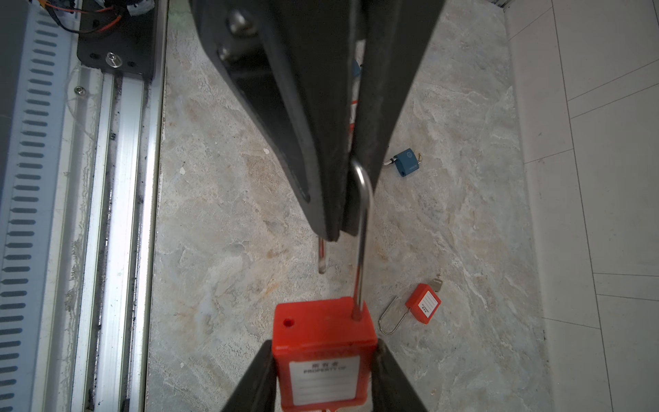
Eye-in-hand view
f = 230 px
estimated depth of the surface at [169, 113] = 11.6 inches
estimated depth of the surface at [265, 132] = 3.2 inches
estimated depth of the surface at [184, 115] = 11.9 inches
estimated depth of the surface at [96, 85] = 10.6 inches
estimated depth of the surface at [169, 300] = 10.8 inches
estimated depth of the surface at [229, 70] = 3.0 inches
